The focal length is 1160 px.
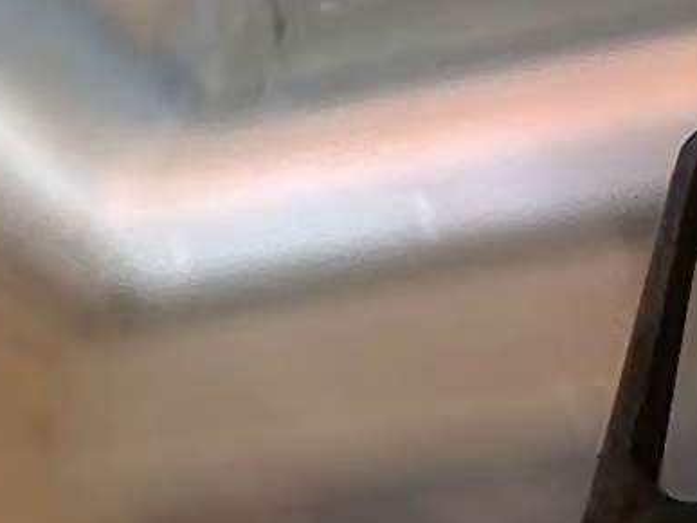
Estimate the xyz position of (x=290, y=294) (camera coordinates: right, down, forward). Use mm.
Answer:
(-16, 10, 380)

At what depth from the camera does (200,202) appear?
0.354 m

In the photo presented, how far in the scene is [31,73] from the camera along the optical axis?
34.2 cm

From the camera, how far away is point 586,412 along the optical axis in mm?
320

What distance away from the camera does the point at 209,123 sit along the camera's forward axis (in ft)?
1.152

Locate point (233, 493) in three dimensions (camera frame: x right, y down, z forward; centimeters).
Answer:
(-3.0, 6.5, 35.5)

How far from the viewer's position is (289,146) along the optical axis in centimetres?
34.5

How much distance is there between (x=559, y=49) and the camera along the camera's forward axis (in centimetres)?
32.0

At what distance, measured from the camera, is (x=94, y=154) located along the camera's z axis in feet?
1.168

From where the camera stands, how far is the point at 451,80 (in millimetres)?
330

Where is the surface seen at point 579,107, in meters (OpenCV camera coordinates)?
(0.062, -0.042, 0.315)

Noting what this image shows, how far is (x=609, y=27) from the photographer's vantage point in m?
0.315
